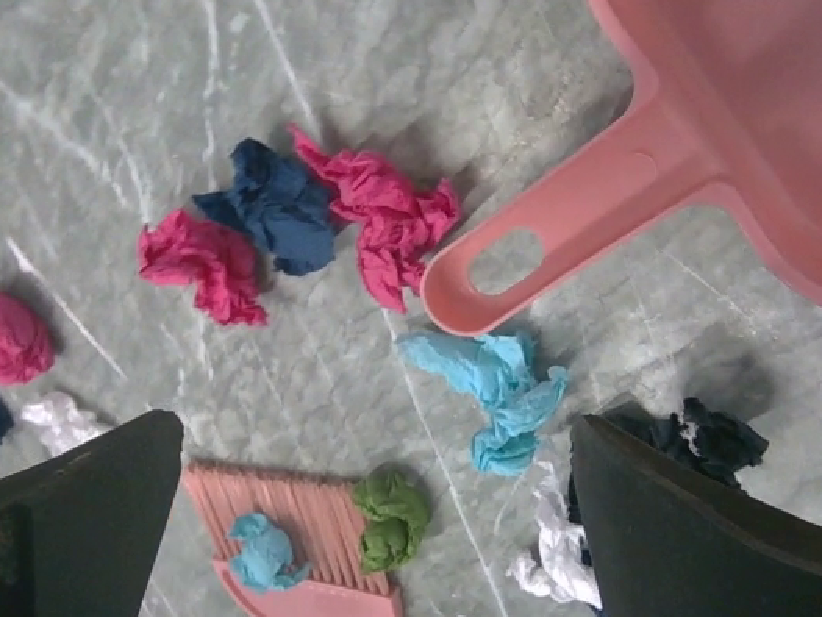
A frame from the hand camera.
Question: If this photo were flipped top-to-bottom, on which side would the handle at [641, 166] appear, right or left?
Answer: right

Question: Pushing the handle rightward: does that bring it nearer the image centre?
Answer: no

